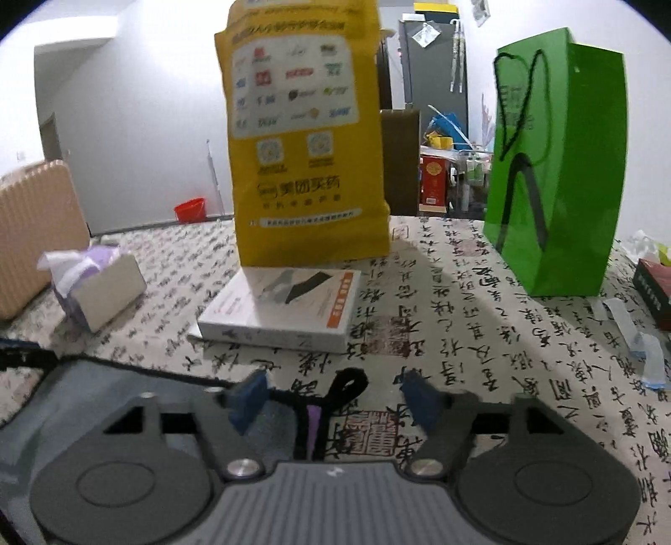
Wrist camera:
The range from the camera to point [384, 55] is 3.1 meters.
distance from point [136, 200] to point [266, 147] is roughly 3.3 meters
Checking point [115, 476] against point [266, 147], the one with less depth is point [115, 476].
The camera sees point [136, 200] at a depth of 2.7 meters.
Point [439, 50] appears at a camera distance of 1.9 meters.
